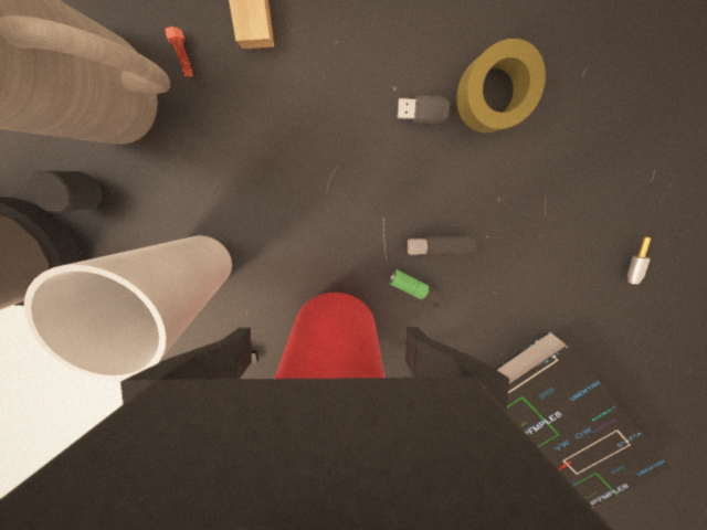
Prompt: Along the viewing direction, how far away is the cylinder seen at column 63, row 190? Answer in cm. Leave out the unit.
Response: 19

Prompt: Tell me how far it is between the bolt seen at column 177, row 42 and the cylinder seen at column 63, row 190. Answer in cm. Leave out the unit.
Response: 13

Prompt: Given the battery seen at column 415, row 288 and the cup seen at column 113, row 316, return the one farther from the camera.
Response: battery

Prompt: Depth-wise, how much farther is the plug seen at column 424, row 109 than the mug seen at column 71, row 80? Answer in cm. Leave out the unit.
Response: 6

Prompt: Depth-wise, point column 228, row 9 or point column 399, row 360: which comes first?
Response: point column 228, row 9

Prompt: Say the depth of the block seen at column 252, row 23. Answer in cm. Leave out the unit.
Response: 17

